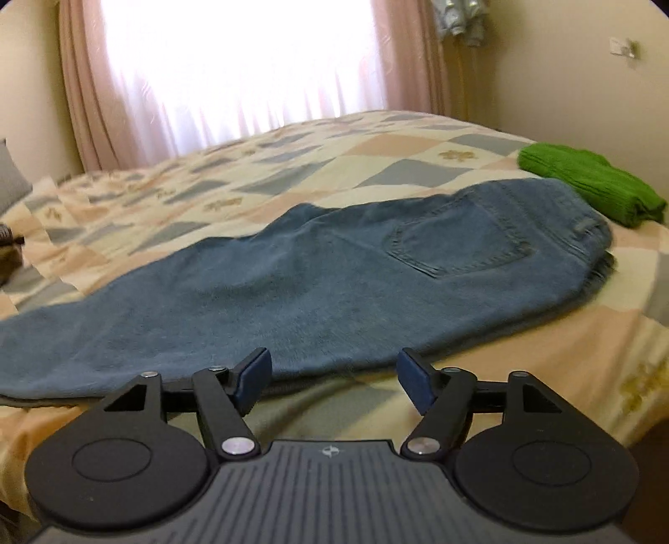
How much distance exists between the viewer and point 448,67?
1.556m

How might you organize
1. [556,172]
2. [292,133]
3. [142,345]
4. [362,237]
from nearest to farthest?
[142,345]
[362,237]
[556,172]
[292,133]

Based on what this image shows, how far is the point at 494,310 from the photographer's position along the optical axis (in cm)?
20.2

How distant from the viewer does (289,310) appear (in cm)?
26.2

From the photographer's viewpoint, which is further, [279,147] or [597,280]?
[279,147]

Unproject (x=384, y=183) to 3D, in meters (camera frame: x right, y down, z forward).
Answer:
(0.081, -0.171, 0.496)

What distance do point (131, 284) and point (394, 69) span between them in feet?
6.456

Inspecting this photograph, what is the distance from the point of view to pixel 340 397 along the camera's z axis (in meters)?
0.195

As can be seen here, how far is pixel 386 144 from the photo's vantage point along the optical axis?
1.994 ft

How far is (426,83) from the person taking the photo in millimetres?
1612

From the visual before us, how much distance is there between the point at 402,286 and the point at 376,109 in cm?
188.1

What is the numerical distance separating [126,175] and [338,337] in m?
1.411

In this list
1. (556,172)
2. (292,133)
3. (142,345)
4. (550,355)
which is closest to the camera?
(550,355)

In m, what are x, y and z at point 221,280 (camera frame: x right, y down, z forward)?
(-0.114, -0.006, 0.302)

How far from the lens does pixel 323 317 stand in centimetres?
24.5

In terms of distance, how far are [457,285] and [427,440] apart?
0.193 metres

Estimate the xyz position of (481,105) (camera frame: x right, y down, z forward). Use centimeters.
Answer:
(101.9, -126.9, 175.2)

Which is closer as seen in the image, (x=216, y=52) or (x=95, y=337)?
(x=95, y=337)

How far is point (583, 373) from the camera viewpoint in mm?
175

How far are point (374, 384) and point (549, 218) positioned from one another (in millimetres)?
245

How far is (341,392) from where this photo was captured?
0.649ft

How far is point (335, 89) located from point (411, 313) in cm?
187.1

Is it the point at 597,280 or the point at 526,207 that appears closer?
the point at 597,280
